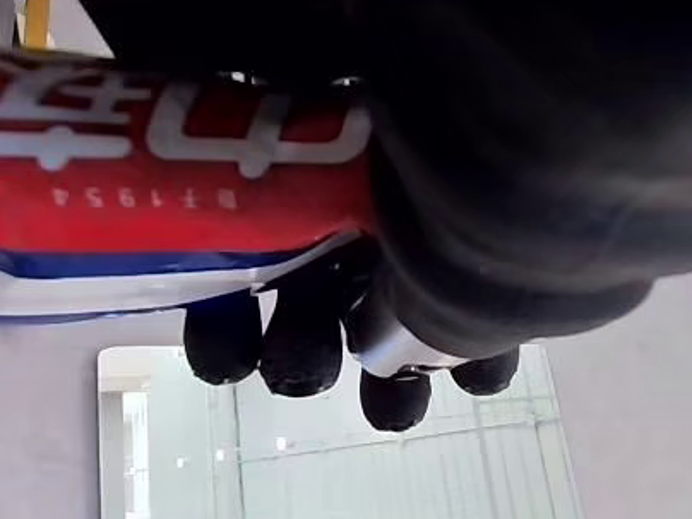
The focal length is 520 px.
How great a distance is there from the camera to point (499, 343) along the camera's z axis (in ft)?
0.276

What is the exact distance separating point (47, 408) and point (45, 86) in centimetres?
36.2

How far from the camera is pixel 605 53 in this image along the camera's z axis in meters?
0.046

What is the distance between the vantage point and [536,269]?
2.59 inches

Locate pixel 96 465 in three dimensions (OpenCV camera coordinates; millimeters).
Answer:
(-178, 148, 375)

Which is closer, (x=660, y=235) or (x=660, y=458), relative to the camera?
(x=660, y=235)

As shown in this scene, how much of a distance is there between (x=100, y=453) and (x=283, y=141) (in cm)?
37.7

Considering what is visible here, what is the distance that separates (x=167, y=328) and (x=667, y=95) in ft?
1.414

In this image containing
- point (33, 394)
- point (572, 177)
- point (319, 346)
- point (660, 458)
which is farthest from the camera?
point (660, 458)

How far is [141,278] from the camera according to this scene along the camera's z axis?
0.285 ft

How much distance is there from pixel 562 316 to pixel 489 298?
0.012 m

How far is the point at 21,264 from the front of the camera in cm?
8.1

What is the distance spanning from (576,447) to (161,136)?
2.678 feet

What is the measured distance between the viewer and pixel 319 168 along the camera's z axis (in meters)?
0.079

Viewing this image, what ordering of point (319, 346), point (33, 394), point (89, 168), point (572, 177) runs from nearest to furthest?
point (572, 177) < point (89, 168) < point (319, 346) < point (33, 394)

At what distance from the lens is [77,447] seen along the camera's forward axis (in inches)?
14.71

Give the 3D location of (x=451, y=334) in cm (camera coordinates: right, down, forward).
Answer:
(1.8, 1.3, 8.6)

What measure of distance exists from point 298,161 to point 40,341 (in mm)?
382

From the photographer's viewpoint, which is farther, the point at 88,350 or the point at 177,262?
the point at 88,350

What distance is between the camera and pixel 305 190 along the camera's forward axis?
80 millimetres

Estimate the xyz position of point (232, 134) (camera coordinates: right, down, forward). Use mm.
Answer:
(-16, -18, 79)

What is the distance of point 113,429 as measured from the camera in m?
0.387

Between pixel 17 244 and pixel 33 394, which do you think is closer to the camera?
pixel 17 244
